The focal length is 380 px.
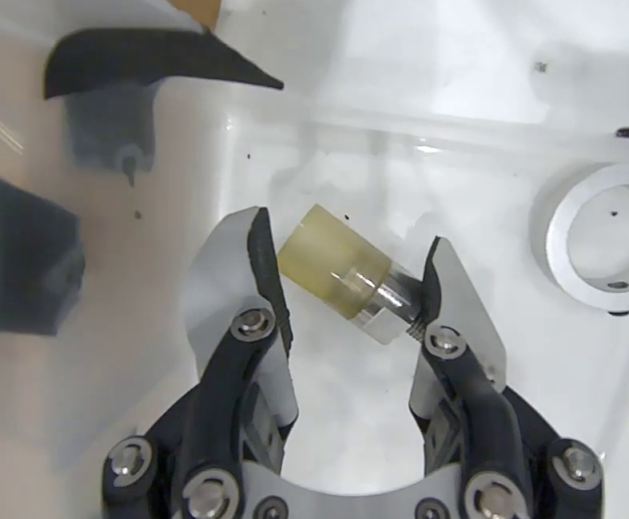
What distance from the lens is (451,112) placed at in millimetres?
130

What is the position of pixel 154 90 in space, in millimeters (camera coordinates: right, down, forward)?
(-46, -49, 112)

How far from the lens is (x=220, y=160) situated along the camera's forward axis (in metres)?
0.149

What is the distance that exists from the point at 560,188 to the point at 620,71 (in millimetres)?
43

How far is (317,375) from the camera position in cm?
16.3

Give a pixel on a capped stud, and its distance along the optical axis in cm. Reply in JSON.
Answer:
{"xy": [344, 283], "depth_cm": 11.6}

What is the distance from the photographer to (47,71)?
3.15 inches

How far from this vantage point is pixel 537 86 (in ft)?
0.400

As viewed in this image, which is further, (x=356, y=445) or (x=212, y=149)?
(x=356, y=445)

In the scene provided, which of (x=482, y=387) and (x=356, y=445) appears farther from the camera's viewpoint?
(x=356, y=445)

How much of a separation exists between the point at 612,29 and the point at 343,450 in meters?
0.193

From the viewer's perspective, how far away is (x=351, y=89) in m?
0.135

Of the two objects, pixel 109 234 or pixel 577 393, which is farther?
pixel 577 393

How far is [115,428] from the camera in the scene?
128 millimetres

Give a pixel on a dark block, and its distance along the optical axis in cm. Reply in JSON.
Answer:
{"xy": [5, 251], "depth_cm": 8.2}

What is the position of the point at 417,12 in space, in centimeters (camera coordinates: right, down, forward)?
(3.5, -8.5, 12.5)

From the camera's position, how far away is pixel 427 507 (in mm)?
59

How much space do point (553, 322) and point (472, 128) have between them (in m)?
0.080

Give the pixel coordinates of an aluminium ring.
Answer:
[616,239]

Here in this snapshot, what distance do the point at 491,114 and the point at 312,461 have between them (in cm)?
16.2
